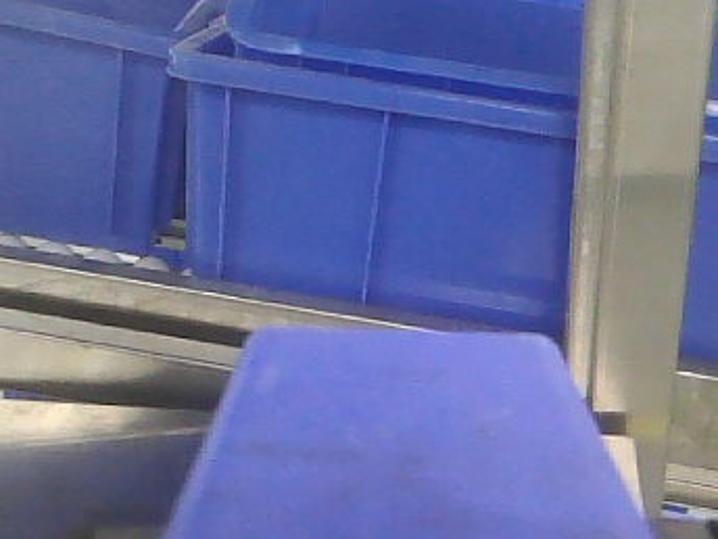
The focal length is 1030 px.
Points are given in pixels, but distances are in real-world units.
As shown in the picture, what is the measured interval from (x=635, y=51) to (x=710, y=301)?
0.190 m

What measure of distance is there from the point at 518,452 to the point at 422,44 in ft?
2.606

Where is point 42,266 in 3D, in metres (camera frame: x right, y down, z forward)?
(-0.203, -0.002, 0.681)

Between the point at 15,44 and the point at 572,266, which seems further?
the point at 15,44

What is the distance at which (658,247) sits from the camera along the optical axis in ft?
1.849

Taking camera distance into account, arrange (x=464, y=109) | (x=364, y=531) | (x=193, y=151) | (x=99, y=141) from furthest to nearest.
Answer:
1. (x=99, y=141)
2. (x=193, y=151)
3. (x=464, y=109)
4. (x=364, y=531)

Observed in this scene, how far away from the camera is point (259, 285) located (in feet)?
2.272

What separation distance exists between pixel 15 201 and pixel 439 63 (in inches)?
12.64

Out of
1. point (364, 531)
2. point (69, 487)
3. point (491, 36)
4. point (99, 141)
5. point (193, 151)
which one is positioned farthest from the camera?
point (491, 36)

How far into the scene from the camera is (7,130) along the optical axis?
0.729m

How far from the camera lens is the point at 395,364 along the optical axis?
11.2 centimetres

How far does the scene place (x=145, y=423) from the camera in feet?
2.048

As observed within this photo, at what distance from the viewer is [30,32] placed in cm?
70.2

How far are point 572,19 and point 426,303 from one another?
32.5 cm

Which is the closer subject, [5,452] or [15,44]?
[5,452]

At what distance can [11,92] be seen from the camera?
719mm

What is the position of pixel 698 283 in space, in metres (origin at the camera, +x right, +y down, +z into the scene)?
(0.211, 0.008, 0.640)

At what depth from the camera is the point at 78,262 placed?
69.2cm

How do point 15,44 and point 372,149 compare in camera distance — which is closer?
point 372,149

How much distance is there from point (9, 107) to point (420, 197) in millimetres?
290

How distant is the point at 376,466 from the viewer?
91 mm

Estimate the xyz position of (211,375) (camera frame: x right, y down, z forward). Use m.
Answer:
(-0.092, 0.066, 0.652)

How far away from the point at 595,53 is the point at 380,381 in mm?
464
